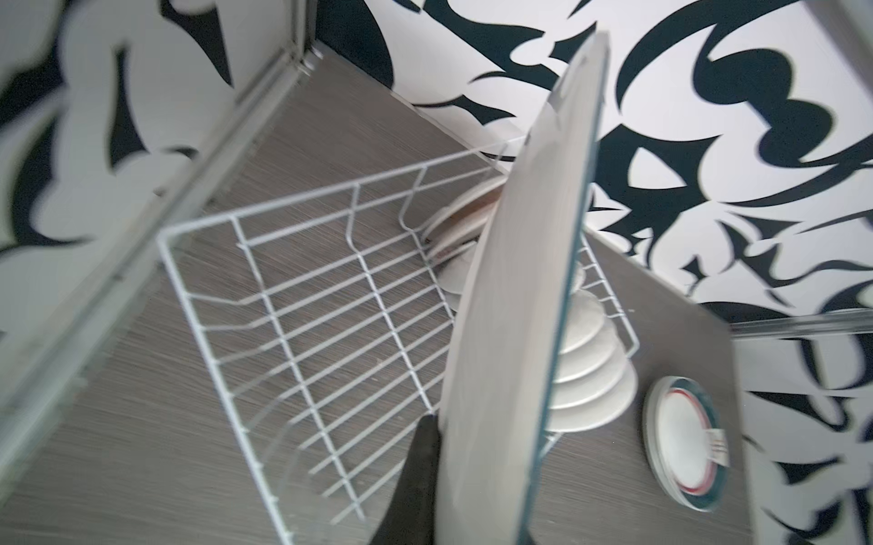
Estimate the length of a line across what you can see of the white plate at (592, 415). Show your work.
Physical span ≈ 10.9 cm
Edge pixels: (554, 431), (637, 382)
Span in pixels = √((637 − 554)² + (431 − 382)²) = 96 px
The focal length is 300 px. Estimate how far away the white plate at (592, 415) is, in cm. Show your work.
Distance = focal length × physical span ÷ span in pixels = 300 × 10.9 ÷ 96 = 34.1 cm
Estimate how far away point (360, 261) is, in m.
0.41
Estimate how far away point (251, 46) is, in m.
0.40
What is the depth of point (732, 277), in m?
0.69
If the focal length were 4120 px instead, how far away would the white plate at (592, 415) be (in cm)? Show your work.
Distance = focal length × physical span ÷ span in pixels = 4120 × 10.9 ÷ 96 = 467.8 cm
